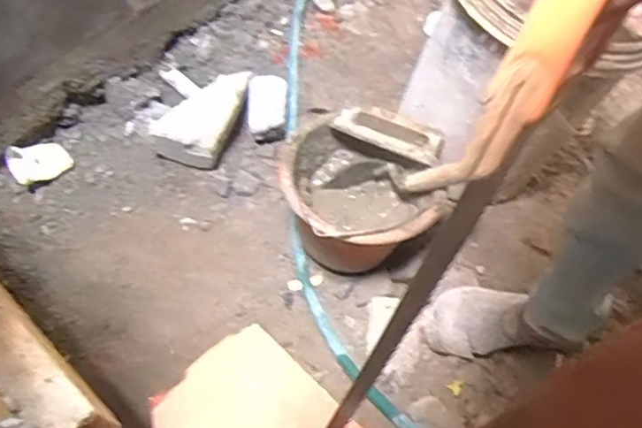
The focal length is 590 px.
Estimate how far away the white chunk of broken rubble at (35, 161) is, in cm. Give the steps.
Endpoints: (6, 166), (74, 161)
True size ≈ 11.9 cm
Apparent size = √((74 - 6)² + (166 - 161)²) = 68 px
Distance from the camera = focal length · true size / apparent size = 590 · 11.9 / 68 = 103.2 cm
